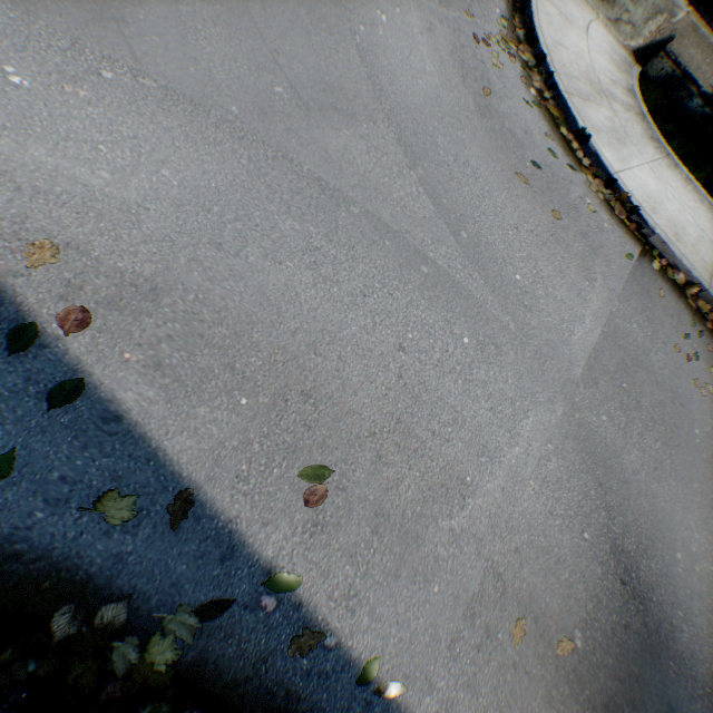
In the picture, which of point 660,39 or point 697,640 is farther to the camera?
point 660,39

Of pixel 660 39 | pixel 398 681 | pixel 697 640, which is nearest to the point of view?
pixel 398 681

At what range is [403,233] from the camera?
3498mm

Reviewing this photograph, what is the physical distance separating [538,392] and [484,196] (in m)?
2.40

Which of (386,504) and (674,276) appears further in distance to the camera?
(674,276)

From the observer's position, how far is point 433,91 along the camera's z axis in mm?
4590

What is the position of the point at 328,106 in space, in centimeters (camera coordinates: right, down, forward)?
(-29, -257, 367)

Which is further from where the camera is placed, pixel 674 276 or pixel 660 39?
pixel 660 39

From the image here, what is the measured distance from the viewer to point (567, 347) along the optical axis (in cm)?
396

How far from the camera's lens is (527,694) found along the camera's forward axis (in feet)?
8.11

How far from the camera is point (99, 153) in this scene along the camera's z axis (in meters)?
2.52

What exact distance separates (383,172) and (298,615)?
382 cm

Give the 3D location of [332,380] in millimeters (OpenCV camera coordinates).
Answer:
(-179, 179, 2664)

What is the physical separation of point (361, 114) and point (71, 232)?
3.05 meters

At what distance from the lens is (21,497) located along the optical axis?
5.80ft

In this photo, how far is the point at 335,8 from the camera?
14.2 feet

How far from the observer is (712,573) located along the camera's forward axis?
368 cm

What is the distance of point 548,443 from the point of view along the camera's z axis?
11.0ft

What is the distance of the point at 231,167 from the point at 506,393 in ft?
10.2

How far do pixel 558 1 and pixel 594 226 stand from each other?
5.90 meters

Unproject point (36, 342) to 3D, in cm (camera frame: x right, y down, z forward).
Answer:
(-180, -8, 200)

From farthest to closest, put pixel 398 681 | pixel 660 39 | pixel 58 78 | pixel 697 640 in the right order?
pixel 660 39, pixel 697 640, pixel 58 78, pixel 398 681

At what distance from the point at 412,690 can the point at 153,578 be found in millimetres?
1698
